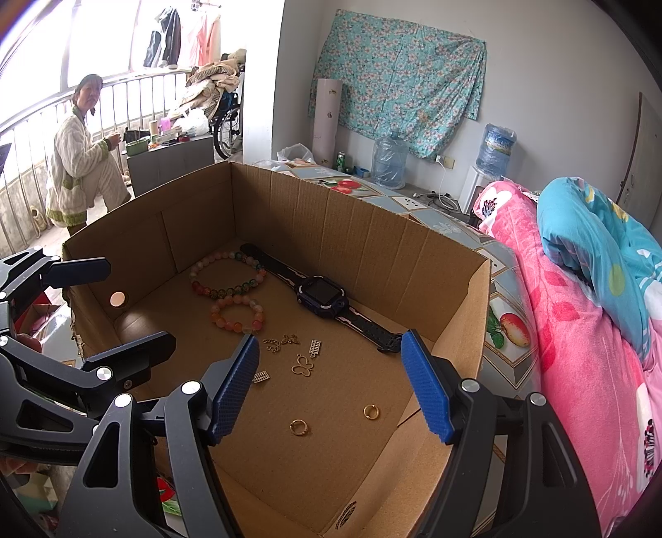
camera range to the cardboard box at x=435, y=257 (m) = 0.21
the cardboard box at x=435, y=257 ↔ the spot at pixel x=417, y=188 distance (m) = 2.11
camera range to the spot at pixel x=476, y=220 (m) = 0.89
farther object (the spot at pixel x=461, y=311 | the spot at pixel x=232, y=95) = spot at pixel x=232, y=95
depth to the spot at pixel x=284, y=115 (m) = 1.69
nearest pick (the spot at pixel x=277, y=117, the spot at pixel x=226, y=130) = spot at pixel x=277, y=117
